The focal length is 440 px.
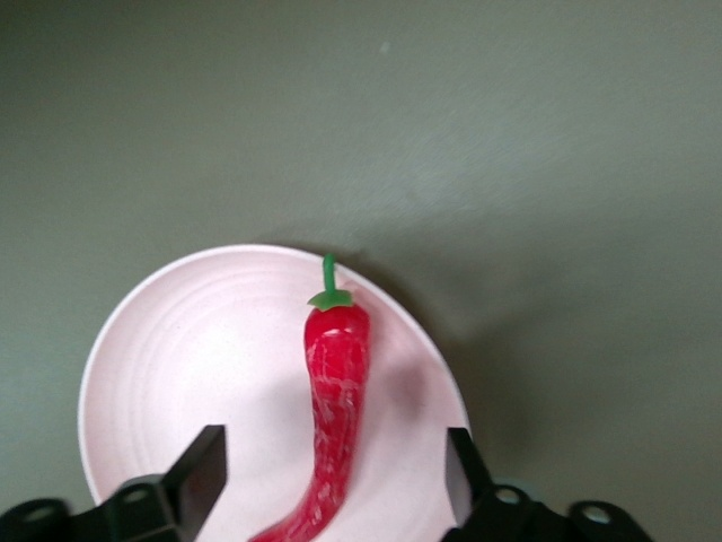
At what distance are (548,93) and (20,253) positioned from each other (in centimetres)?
29.1

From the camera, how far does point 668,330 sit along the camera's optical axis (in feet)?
0.63

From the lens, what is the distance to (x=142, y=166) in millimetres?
229

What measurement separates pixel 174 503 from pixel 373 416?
0.11 metres

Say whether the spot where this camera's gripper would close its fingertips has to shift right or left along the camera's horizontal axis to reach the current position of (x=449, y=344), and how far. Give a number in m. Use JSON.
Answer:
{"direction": "right", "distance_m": 0.051}

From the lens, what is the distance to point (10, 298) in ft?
0.83

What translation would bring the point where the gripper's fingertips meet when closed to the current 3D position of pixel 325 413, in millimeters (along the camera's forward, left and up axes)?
(23, 6, 3)

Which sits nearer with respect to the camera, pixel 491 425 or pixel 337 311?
pixel 337 311

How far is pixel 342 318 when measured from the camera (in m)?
0.18

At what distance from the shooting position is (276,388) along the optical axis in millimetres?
219

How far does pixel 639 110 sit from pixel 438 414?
0.16m

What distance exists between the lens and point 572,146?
191 mm

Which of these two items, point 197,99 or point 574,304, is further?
point 197,99

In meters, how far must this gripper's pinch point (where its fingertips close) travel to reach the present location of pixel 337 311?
0.05

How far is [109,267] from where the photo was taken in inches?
9.39

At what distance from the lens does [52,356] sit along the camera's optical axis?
0.25m

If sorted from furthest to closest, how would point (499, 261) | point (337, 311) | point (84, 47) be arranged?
point (84, 47), point (499, 261), point (337, 311)

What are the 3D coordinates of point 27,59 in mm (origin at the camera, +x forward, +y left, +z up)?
(234, 181, 117)

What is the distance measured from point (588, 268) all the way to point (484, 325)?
2.08 inches

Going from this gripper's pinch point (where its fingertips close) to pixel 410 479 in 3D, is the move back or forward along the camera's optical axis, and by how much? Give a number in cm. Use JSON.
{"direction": "forward", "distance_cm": 4.7}

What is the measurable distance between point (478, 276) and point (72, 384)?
0.24 m

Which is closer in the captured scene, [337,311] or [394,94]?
[337,311]

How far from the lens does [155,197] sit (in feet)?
0.75

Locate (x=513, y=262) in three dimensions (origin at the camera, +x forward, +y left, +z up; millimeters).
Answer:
(201, -69, 6)

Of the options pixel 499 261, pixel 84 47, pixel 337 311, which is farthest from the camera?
pixel 84 47

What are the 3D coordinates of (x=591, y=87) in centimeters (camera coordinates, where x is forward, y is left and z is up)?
(18.7, -9.8, 8.1)

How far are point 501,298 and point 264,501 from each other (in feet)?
0.53
